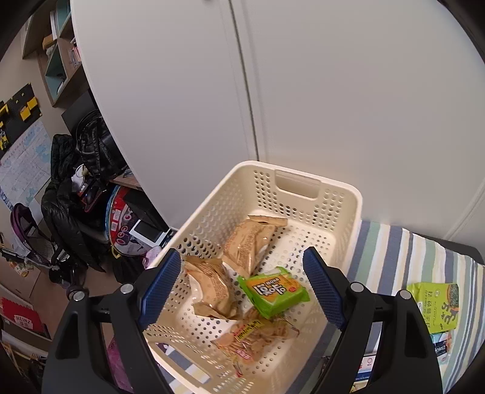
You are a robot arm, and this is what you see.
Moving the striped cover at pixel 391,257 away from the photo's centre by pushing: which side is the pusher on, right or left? left
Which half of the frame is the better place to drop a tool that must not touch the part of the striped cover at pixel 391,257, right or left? left
